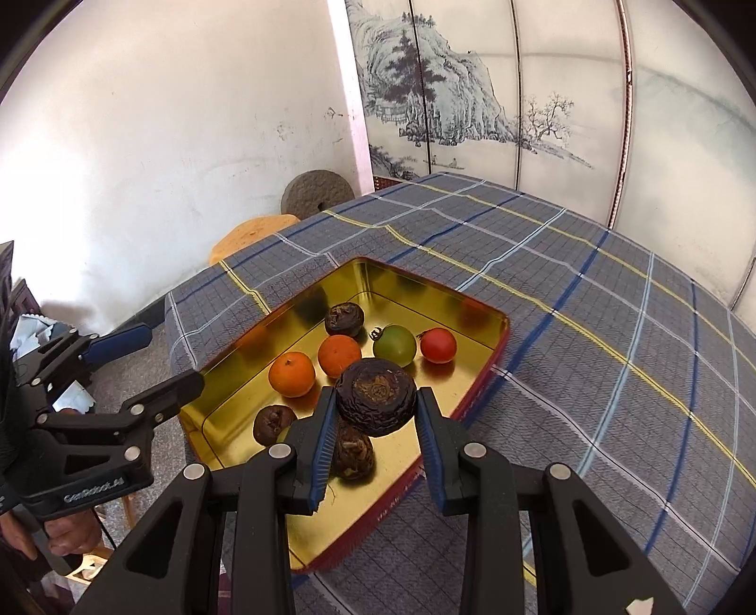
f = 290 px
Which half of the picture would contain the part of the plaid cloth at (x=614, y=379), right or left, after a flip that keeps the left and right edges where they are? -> right
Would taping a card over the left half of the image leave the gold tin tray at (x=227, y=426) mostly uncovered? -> no
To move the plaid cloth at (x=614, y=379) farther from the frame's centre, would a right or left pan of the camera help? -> left
